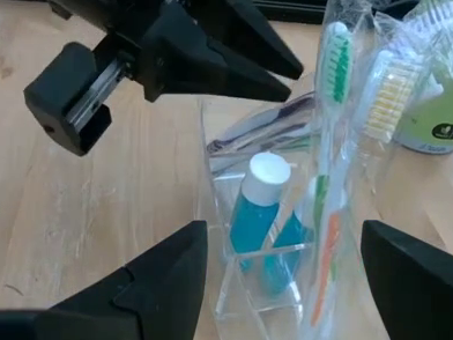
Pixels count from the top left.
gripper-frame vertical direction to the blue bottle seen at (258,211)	down
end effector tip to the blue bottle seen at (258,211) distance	8.4 centimetres
